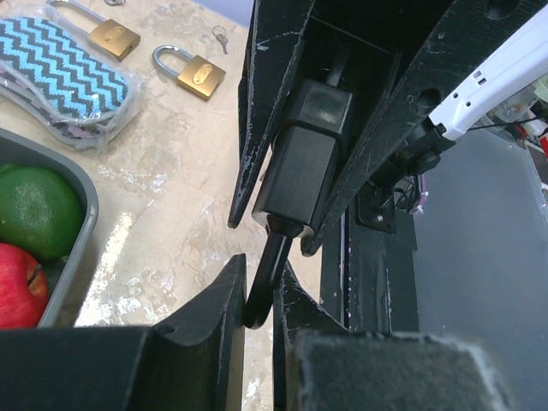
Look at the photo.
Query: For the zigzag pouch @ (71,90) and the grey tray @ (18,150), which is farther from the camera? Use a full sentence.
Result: Comparing the zigzag pouch @ (71,90) with the grey tray @ (18,150), the object at greater depth is the zigzag pouch.
